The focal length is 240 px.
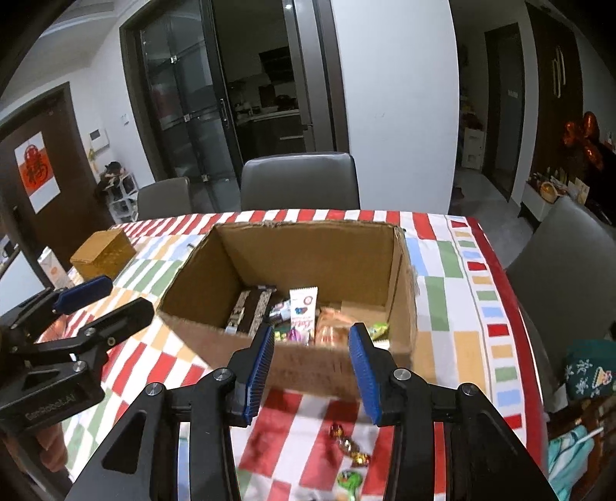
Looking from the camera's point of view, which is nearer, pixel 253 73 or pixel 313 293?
pixel 313 293

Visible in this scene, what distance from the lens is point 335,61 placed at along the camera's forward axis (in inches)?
33.46

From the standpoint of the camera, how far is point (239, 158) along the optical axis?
1455 mm

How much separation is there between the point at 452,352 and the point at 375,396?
27.8 centimetres

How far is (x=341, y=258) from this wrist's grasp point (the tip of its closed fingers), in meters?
0.171

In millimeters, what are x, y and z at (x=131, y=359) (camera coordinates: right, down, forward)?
(-332, 172, 319)

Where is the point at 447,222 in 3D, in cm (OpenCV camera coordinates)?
(32.5, -10.3, 49.5)

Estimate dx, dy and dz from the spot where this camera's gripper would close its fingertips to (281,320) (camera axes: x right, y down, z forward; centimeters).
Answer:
(-4.3, 4.0, 19.6)

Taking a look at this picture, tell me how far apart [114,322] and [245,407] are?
94mm

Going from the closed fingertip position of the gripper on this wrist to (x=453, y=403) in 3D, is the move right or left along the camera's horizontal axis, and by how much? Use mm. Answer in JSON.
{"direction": "right", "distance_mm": 47}

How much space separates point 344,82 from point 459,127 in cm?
260.5

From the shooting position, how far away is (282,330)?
1.031 ft

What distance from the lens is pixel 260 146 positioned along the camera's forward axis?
3.219m

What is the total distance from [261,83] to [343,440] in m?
4.039

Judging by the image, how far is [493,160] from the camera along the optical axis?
7.482 feet

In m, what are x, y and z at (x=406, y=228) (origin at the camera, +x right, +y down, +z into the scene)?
(0.212, -0.083, 0.497)

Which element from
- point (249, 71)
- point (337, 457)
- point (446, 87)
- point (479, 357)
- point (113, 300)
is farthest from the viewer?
point (249, 71)

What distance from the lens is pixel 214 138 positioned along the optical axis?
1413mm

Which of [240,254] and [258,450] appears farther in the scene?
[240,254]

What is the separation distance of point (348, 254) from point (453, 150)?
46.80 inches

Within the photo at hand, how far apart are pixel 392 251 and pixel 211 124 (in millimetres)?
1643

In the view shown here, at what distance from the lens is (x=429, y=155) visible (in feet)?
3.513

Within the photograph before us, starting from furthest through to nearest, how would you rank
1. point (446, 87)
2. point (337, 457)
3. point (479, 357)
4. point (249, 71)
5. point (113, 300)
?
point (249, 71), point (446, 87), point (113, 300), point (479, 357), point (337, 457)

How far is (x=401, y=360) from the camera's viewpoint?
14.6 centimetres

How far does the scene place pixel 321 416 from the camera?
242mm

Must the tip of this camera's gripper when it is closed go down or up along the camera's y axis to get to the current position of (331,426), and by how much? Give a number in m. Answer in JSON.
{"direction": "down", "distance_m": 0.140}

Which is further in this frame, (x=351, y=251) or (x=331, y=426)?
(x=351, y=251)
